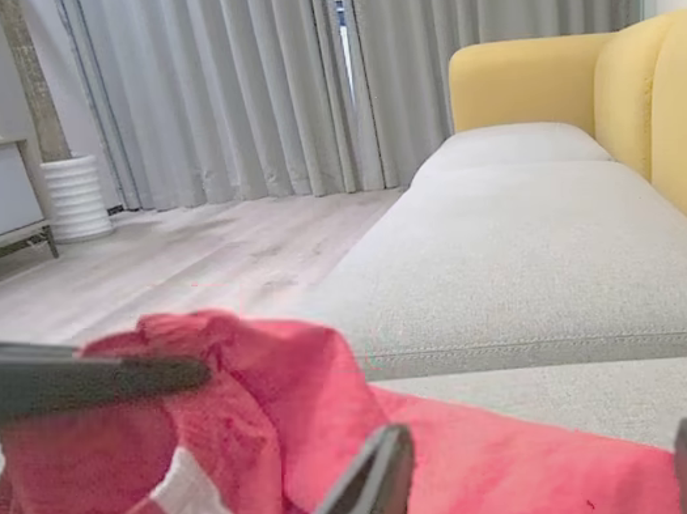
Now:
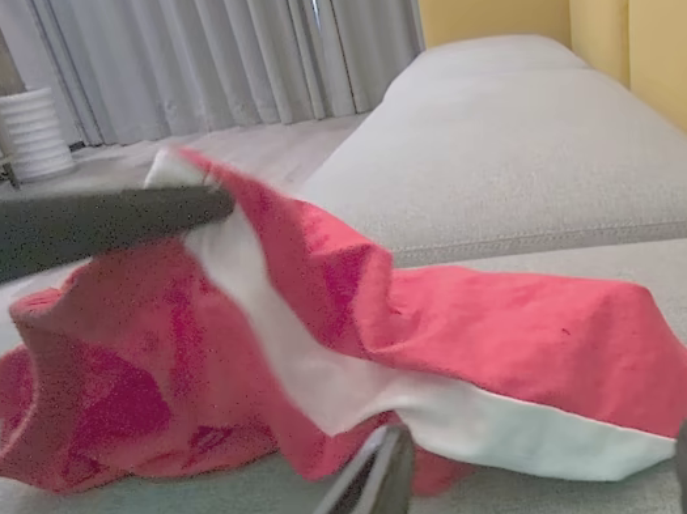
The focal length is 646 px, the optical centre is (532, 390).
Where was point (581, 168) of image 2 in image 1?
[603, 271]
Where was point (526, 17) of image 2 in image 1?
[553, 105]
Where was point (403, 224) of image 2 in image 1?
[425, 323]
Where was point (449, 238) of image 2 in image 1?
[470, 340]
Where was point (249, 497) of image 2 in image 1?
out of view
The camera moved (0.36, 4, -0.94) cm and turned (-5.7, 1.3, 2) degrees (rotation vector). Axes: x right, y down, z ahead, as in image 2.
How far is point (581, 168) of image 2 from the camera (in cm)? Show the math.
In image 1: (603, 271)
Lens distortion: small
Corrected for the turn = (603, 271) rotated by (5.7, -1.3, -2) degrees = (584, 201)
Shift in y = 201 - 168 = 33 px
Pixels from centre = 201 - 390 = -189 px
Depth = (focal length * move down - pixels from centre * move ahead) / shift = (646 * 4 - (-189) * (-0.94)) / 33 = (2584 - 177.66) / 33 = 2406.34 / 33 = 72.9 cm
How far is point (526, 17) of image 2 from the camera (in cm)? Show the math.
In image 1: (553, 105)
Lens distortion: small
Corrected for the turn = (553, 105) rotated by (5.7, -1.3, -2) degrees = (527, 24)
Shift in y = 24 - 17 = 7 px, too small to triangulate
Depth by eye: about 253.2 cm
